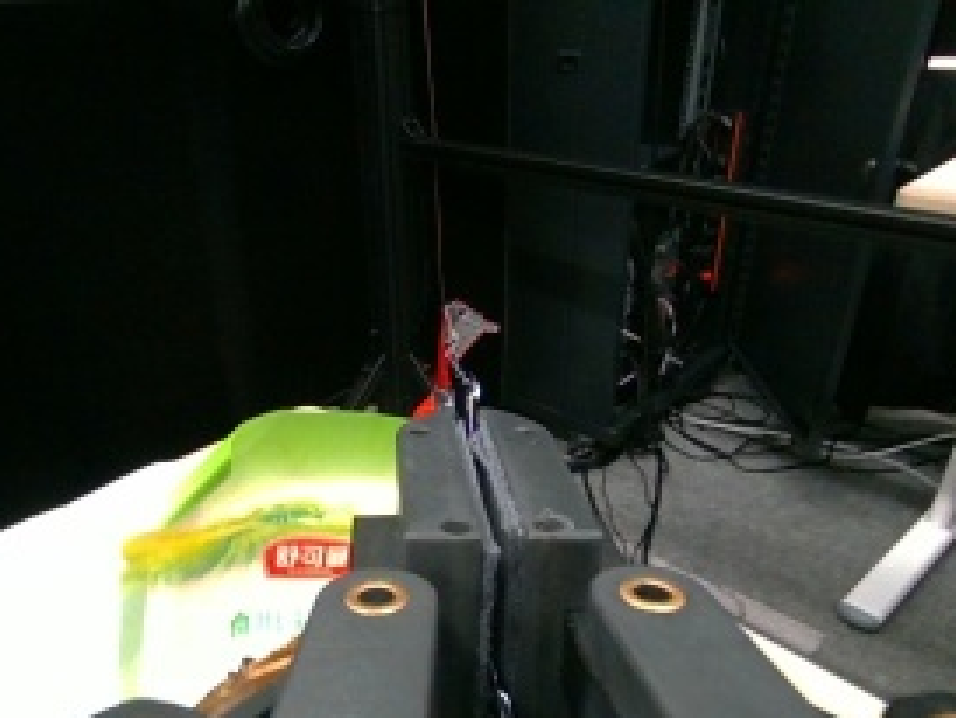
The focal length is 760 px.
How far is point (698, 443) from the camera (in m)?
1.833
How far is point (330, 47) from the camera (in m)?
1.406
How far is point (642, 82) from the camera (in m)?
1.343
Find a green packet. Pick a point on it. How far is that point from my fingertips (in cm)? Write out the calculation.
Where the fingertips would meet: at (460, 479), depth ~ 11.2 cm
Green packet: at (229, 569), depth ~ 29.0 cm
Ahead = object depth - fingertip depth = 29.0 - 11.2 = 17.8 cm
Right of the fingertips ~ -7.4 cm
Down from the fingertips ~ 4.8 cm
Total distance = sqrt(ahead**2 + right**2 + down**2) = sqrt(17.8**2 + (-7.4)**2 + 4.8**2) = 19.9 cm
